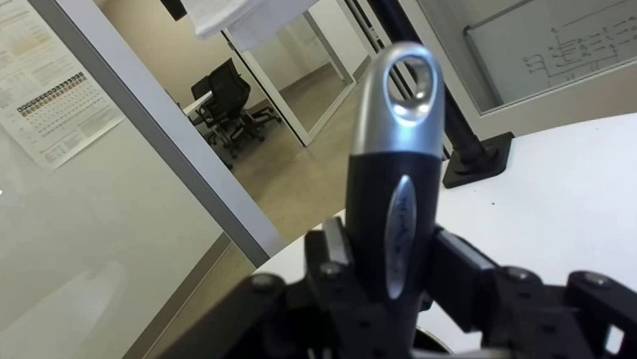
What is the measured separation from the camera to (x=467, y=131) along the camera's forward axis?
57.3cm

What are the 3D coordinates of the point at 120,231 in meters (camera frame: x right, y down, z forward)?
(-0.474, 0.125, 1.070)

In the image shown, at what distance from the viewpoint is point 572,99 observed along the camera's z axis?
1596 millimetres

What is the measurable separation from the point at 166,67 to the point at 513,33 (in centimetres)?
347.4

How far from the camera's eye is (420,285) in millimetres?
149

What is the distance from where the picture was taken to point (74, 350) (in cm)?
94.6

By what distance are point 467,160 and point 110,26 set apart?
689 mm

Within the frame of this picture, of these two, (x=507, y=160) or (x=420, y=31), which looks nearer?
(x=507, y=160)

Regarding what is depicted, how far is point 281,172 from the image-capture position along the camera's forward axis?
357.3 centimetres

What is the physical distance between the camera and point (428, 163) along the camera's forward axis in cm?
14.1

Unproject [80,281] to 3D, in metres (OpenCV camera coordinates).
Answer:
(-0.529, 0.226, 0.986)

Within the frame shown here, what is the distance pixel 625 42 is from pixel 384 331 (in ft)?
5.657

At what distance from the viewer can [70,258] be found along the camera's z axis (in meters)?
0.978

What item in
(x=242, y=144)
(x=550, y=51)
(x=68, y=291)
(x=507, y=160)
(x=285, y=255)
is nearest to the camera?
(x=507, y=160)

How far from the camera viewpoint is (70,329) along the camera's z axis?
3.111 ft

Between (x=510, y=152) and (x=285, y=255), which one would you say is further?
(x=285, y=255)

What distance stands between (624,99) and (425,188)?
1.690 m

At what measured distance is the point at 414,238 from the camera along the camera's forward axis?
143mm

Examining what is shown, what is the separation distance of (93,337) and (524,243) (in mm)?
931

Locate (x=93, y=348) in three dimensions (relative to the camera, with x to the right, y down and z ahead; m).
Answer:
(-0.497, 0.372, 0.976)

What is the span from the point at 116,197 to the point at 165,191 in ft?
0.421

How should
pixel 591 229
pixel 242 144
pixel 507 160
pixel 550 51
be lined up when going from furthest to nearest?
1. pixel 242 144
2. pixel 550 51
3. pixel 507 160
4. pixel 591 229
